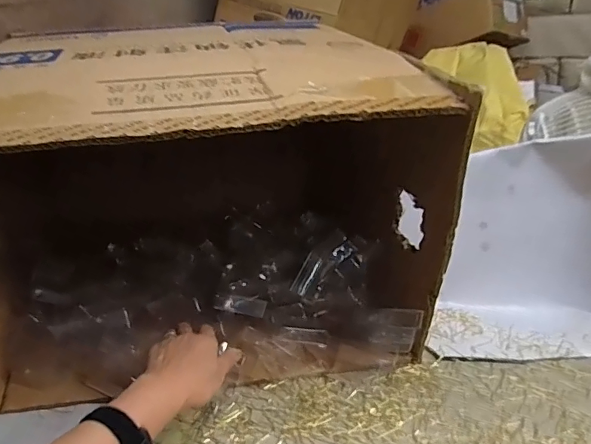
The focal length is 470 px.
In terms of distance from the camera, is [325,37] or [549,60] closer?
[325,37]

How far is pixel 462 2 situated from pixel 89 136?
1670 mm

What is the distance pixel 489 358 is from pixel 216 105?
0.460 meters

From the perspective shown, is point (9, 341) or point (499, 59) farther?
point (499, 59)

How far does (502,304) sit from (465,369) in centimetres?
15.3

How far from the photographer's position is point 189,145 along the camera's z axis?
0.837 metres

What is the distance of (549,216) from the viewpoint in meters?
0.735

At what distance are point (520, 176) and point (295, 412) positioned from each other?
0.457m

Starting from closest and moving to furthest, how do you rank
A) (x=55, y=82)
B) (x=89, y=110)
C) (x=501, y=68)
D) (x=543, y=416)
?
(x=89, y=110) < (x=55, y=82) < (x=543, y=416) < (x=501, y=68)

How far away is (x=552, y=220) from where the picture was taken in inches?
28.98

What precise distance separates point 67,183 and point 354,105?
1.490ft

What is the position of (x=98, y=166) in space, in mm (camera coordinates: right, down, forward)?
(-314, -87, 709)

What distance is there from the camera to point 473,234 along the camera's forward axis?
28.74 inches

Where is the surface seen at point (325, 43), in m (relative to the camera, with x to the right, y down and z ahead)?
(0.031, -0.223, 0.630)

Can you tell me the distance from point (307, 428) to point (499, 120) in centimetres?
117.1

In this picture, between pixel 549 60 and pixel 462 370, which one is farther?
pixel 549 60

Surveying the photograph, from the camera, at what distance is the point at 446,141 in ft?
1.644

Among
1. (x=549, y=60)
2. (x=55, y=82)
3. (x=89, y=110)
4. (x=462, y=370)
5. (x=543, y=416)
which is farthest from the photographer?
(x=549, y=60)

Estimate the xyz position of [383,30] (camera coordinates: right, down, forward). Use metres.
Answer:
(0.236, -0.543, 1.464)

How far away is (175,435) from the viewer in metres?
0.478

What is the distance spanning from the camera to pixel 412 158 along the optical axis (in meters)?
0.588

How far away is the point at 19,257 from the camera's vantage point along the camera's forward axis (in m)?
0.606

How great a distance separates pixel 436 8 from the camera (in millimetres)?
1758
